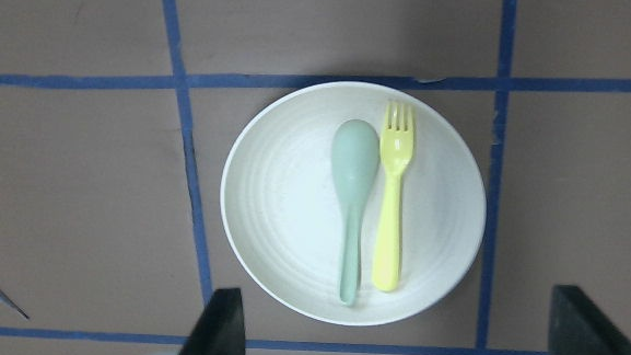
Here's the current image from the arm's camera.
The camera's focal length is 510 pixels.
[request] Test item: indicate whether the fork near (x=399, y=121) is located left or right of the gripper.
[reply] right
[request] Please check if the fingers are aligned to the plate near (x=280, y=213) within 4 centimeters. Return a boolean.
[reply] False
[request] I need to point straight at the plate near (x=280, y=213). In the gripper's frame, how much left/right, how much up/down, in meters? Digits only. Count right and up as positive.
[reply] (-0.082, -0.047)
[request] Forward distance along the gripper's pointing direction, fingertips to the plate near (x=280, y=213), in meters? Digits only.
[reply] 0.254
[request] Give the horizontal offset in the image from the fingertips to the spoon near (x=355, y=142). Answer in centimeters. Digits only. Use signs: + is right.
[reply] -1.9
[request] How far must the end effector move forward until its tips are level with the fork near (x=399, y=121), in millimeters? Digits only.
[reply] 229
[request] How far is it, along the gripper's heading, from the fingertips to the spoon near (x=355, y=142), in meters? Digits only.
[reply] 0.233
